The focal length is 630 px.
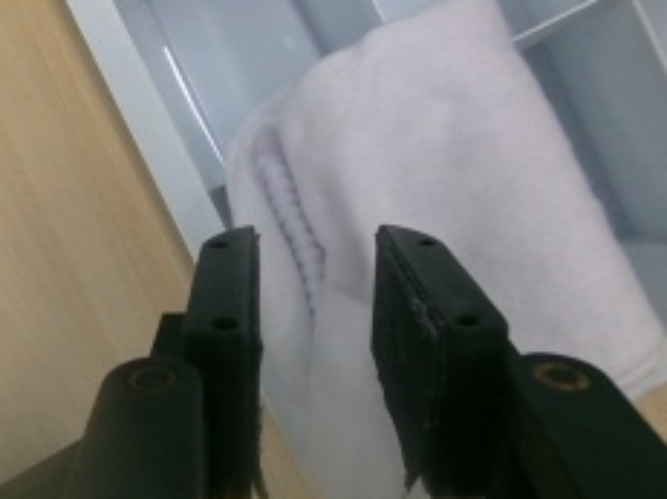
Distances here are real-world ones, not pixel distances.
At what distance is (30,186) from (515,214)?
0.552 ft

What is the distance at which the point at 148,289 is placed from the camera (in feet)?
0.711

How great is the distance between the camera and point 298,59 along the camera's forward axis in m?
0.212

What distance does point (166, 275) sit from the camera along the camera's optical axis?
217 millimetres

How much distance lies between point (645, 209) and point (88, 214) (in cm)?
18.4

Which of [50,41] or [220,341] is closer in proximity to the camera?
[220,341]

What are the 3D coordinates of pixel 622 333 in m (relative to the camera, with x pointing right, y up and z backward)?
(0.051, -0.015, -0.118)

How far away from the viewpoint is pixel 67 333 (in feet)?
0.708

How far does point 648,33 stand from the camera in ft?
0.550

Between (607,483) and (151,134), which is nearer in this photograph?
(607,483)

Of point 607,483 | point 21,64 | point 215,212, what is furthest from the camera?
point 21,64

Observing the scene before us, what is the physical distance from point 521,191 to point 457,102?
0.027 m

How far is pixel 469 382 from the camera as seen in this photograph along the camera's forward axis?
0.075 m

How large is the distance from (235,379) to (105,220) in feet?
0.521

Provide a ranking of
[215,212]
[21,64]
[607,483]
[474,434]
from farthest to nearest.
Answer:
1. [21,64]
2. [215,212]
3. [474,434]
4. [607,483]

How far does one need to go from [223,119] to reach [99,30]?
0.263 ft

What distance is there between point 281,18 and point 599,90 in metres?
0.103

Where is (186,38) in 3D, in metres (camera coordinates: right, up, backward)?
(-0.050, 0.072, -0.208)

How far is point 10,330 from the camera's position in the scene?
0.702 ft

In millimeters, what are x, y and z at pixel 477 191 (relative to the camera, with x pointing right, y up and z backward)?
(26, 11, -120)

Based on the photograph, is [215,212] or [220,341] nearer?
[220,341]

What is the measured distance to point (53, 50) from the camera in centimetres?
20.8

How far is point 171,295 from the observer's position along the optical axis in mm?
217
